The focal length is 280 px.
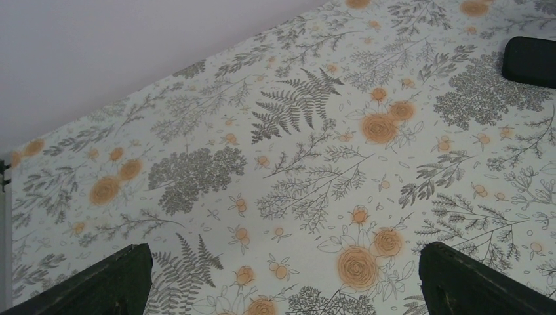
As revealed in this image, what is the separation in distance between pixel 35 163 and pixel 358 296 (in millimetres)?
470

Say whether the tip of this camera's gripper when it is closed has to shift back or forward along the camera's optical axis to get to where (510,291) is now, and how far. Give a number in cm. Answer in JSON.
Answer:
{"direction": "back", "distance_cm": 3.6}

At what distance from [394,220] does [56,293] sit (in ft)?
0.982

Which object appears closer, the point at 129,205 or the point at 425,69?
the point at 129,205

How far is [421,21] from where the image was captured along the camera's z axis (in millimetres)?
445

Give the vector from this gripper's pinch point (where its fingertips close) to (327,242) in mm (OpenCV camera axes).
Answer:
(50, 57, 206)

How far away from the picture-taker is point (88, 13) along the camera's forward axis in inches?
13.95

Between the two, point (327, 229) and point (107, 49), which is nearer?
point (327, 229)

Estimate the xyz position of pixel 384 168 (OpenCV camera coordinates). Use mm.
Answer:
(124, 14, 334)

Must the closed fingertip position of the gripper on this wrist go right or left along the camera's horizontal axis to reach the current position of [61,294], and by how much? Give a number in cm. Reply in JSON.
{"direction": "left", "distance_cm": 4.9}

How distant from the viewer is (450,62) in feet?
1.304

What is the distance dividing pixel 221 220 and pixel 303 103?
0.191 meters

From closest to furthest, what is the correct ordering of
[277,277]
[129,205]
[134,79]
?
[277,277] < [129,205] < [134,79]

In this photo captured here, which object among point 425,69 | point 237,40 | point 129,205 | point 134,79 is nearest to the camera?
point 129,205

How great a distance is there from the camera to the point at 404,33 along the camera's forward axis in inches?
17.21

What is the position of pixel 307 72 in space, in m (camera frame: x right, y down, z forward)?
(0.043, -0.125, 0.423)

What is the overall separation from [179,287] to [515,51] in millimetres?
513

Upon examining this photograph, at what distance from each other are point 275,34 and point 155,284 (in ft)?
1.323

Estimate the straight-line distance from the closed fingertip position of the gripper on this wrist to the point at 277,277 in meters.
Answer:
0.216

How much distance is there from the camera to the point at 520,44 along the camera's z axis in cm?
38.3

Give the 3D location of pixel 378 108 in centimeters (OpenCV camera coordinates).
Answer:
(13.2, -6.4, 37.5)

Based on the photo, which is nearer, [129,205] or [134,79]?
[129,205]

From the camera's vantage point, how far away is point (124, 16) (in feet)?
1.234

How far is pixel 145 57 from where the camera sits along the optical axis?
0.434 metres

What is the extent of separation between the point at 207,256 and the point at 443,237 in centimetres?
24.9

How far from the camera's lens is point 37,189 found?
38.5 centimetres

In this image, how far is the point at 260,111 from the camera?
400 mm
